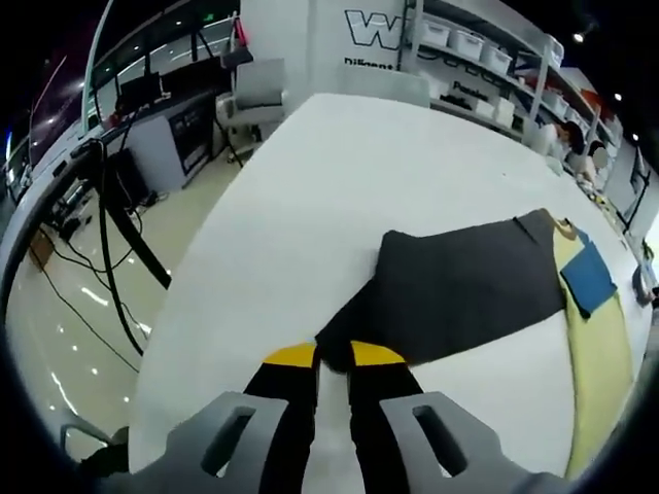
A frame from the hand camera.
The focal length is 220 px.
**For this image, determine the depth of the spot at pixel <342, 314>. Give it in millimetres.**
139

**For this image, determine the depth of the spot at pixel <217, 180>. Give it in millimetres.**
1607

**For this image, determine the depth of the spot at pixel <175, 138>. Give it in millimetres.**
1183

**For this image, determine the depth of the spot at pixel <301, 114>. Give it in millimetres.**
472

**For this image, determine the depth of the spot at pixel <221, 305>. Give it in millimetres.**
140

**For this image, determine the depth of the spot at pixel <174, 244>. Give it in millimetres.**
1136

